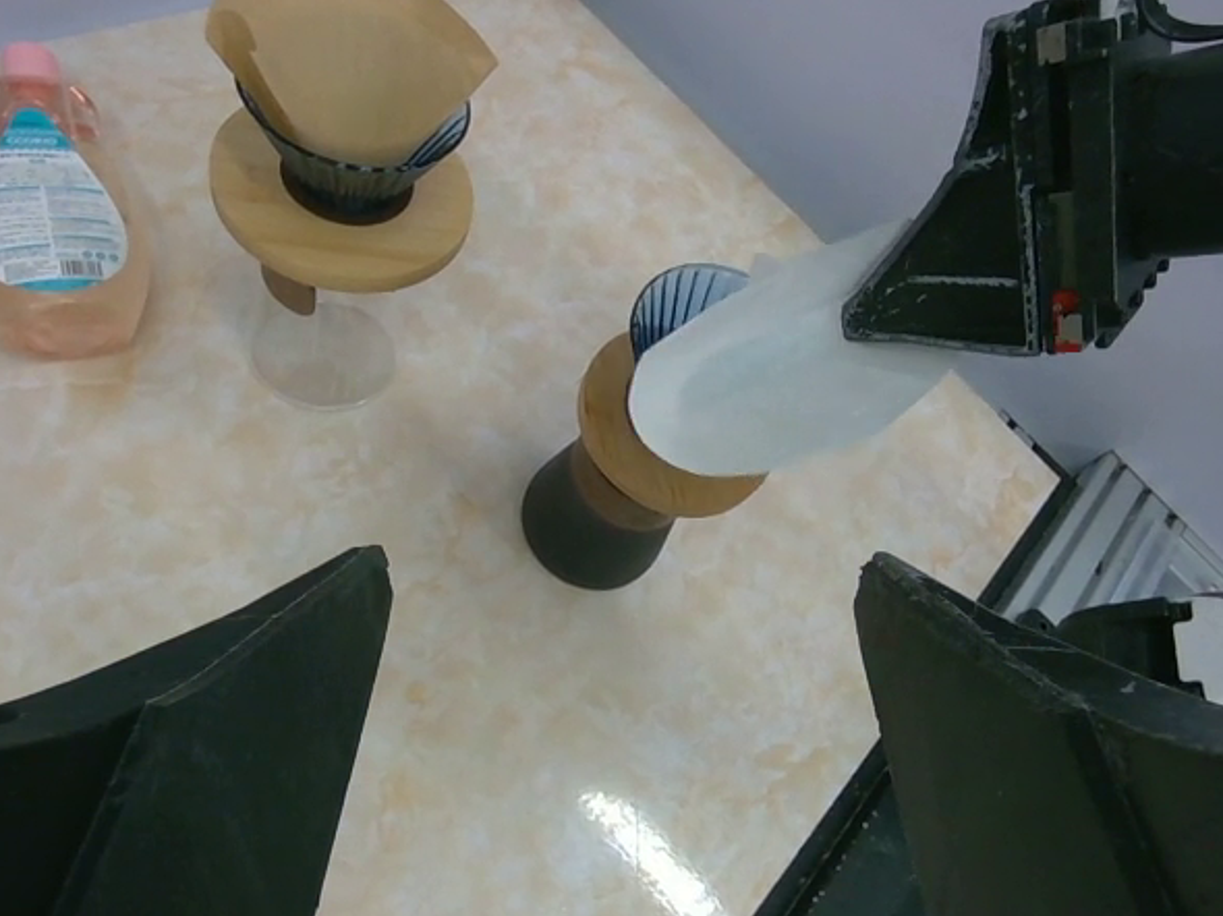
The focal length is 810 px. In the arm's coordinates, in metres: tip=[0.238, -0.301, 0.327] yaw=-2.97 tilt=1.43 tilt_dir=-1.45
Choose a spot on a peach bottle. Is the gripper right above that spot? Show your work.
Peach bottle: pixel (50, 231)
Going straight down, the gripper lands at: (412, 818)
Gap right in the image ~ -0.230 m
Gap up in the image ~ 0.262 m
Image right, in the arm's axes = (cos(yaw), sin(yaw)) = (cos(-2.97), sin(-2.97)) = (-0.985, -0.171)
Image up, in the arm's axes = (-sin(yaw), cos(yaw)) = (0.171, -0.985)
Move = gap right * image right + gap up * image up = -0.230 * (-0.985, -0.171) + 0.262 * (0.171, -0.985) = (0.271, -0.219) m
Goal = tip + move = (0.238, -0.301) + (0.271, -0.219) = (0.509, -0.520) m
Length of the move = sqrt(0.271**2 + (-0.219)**2) = 0.348 m
Lined up (within 0.02 m)? 0.348 >= 0.02, so no
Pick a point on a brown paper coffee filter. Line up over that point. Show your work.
Brown paper coffee filter: pixel (367, 59)
Going straight down, the gripper lands at: (412, 818)
Gap right in the image ~ -0.077 m
Gap up in the image ~ 0.245 m
Image right, in the arm's axes = (cos(yaw), sin(yaw)) = (cos(-2.97), sin(-2.97)) = (-0.985, -0.171)
Image up, in the arm's axes = (-sin(yaw), cos(yaw)) = (0.171, -0.985)
Move = gap right * image right + gap up * image up = -0.077 * (-0.985, -0.171) + 0.245 * (0.171, -0.985) = (0.118, -0.228) m
Goal = tip + move = (0.238, -0.301) + (0.118, -0.228) = (0.356, -0.529) m
Length of the move = sqrt(0.118**2 + (-0.228)**2) = 0.257 m
Lined up before moving (within 0.02 m)? 0.257 >= 0.02, so no
